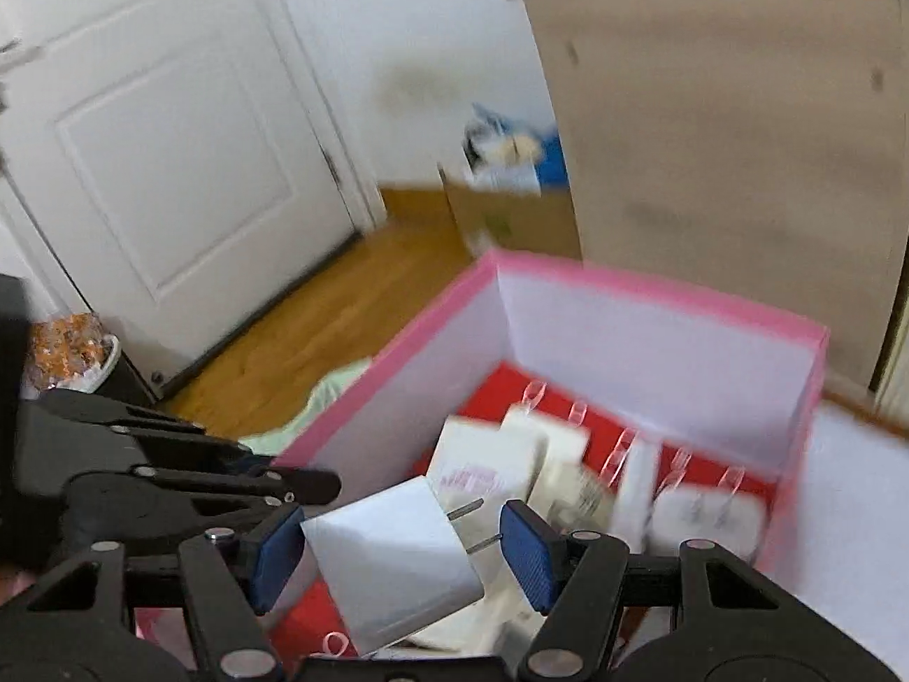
Out of the white charger block located at 396,566 and the box located at 531,222, the one further from the camera is the box.
Measured across, the white charger block located at 396,566 comes to 3.6 cm.
